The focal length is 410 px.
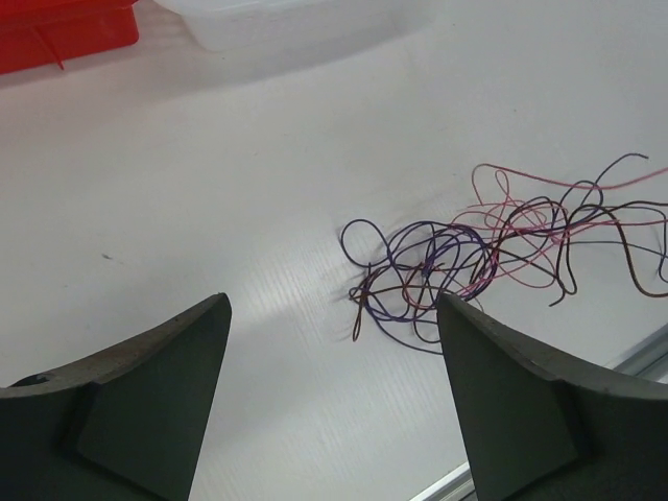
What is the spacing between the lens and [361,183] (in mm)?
344

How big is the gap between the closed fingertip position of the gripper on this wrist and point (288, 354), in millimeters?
179

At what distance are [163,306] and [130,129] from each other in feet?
0.45

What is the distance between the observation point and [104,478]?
74 millimetres

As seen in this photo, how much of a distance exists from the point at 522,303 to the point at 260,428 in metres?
0.25

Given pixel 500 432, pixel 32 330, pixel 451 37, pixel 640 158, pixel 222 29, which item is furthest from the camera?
pixel 640 158

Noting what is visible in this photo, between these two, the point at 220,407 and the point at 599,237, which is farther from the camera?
the point at 599,237

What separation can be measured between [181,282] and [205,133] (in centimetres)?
11.9

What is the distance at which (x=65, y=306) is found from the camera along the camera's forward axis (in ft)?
0.95

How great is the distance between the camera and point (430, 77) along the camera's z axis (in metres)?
0.37

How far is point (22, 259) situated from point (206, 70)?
0.640 ft

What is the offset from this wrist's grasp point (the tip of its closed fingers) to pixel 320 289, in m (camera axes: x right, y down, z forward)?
(0.001, 0.004, 0.179)

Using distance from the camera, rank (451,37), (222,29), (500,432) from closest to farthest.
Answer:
(500,432) < (222,29) < (451,37)

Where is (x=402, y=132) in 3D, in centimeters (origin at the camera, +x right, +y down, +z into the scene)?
(7.1, -11.6, 35.6)

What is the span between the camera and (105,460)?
7.3 centimetres

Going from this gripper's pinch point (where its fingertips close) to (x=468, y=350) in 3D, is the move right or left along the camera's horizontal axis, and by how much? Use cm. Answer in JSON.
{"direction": "right", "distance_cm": 4.4}

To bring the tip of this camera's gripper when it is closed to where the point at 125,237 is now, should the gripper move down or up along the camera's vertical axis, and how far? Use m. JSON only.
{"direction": "up", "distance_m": 0.036}

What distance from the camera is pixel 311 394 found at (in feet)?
1.05

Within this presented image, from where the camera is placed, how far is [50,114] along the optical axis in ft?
0.98

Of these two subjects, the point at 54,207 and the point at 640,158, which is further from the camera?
the point at 640,158

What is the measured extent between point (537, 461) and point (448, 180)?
0.32 m

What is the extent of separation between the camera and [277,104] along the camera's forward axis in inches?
13.19

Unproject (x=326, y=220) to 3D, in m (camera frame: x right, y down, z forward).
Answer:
(0.003, -0.035, 0.335)

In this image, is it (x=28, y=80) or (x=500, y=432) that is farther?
(x=28, y=80)

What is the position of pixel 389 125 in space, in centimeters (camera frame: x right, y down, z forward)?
(6.0, -12.1, 35.4)

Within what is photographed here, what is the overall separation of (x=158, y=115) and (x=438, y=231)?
248 mm

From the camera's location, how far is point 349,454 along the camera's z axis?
32.1 centimetres
